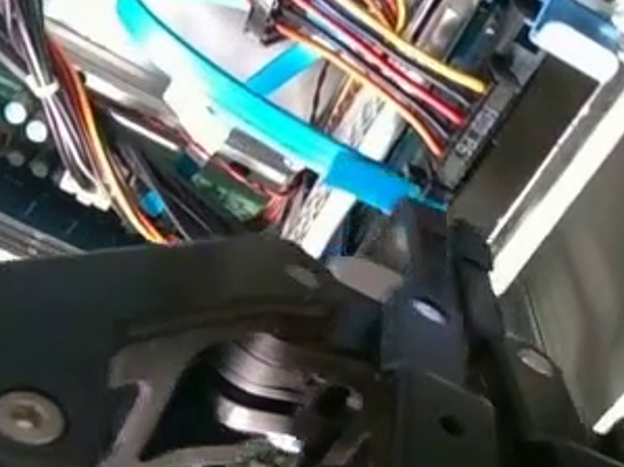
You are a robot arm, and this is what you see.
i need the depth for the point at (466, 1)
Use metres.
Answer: 0.169 m
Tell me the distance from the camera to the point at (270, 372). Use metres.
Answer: 0.106 m
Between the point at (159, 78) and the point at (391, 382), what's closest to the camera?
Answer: The point at (391, 382)
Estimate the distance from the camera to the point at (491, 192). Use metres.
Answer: 0.176 m
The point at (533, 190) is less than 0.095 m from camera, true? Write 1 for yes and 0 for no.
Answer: 0
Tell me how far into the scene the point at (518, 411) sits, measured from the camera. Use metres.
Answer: 0.109 m
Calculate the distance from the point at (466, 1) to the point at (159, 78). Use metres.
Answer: 0.185 m
